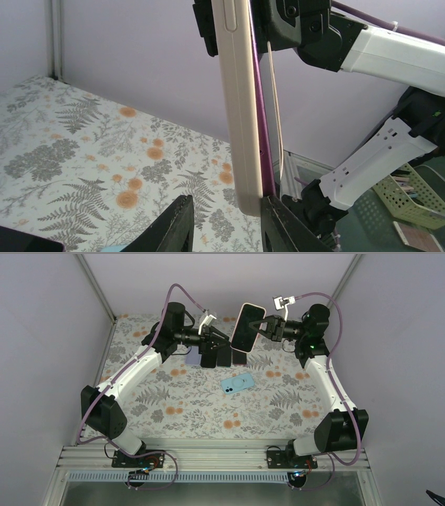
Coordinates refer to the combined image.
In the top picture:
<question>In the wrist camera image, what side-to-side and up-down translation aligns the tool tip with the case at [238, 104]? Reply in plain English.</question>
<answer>Shift it 0.1 inches right and 1.7 inches up.</answer>
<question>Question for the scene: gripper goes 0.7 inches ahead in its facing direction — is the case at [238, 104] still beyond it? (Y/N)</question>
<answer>N.</answer>
